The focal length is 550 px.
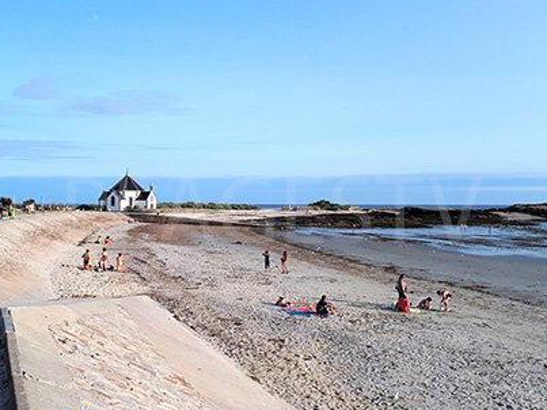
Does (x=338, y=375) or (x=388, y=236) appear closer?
(x=338, y=375)

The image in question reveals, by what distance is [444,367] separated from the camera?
13.2 metres

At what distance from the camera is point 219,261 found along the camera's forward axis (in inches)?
1291

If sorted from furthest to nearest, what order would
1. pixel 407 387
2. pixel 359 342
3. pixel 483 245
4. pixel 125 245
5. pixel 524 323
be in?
pixel 483 245
pixel 125 245
pixel 524 323
pixel 359 342
pixel 407 387

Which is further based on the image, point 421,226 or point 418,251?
point 421,226

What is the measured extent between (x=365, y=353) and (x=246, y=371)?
3.55 metres

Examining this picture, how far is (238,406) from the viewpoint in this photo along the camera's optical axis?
30.0 ft

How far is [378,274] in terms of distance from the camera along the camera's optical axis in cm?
2936

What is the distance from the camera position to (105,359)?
907cm

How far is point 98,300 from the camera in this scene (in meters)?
13.6

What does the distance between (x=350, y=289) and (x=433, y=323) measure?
6325 millimetres

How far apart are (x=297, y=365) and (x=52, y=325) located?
18.7 feet

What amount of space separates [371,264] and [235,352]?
2191 cm

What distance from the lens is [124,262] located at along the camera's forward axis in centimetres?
2960

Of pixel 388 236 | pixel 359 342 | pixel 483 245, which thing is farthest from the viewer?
pixel 388 236

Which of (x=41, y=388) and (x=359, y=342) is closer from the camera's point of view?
(x=41, y=388)

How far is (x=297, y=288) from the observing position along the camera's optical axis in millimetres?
23695

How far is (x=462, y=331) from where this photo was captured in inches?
660

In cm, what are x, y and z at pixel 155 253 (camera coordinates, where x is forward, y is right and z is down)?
(3494, -760, 312)

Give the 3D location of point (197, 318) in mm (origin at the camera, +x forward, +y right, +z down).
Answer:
(16645, -2327, 3469)

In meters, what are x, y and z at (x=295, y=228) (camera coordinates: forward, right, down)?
(70.48, 2.73, 3.09)

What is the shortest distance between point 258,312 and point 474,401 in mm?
8339

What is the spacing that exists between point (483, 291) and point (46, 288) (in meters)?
18.5
